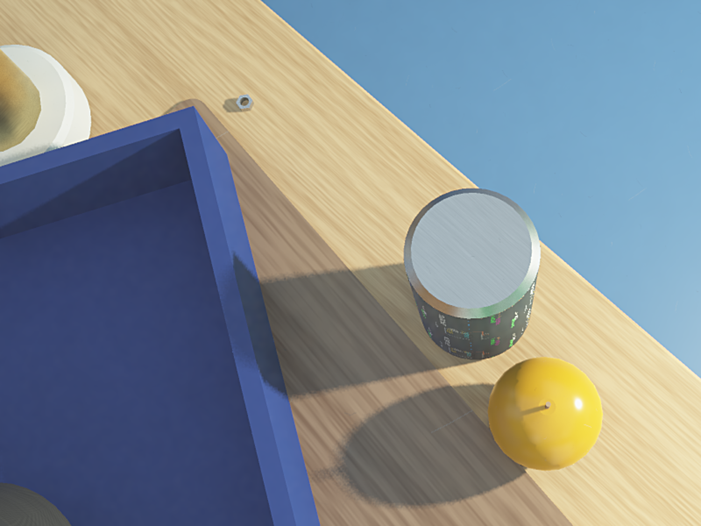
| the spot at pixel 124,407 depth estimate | 0.600 m |
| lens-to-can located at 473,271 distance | 0.473 m |
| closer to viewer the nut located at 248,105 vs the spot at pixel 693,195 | the nut located at 248,105 |
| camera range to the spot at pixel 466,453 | 0.568 m |
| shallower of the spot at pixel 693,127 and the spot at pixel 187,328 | the spot at pixel 187,328 |
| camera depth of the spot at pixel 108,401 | 0.602 m |
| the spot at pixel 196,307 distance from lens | 0.611 m |
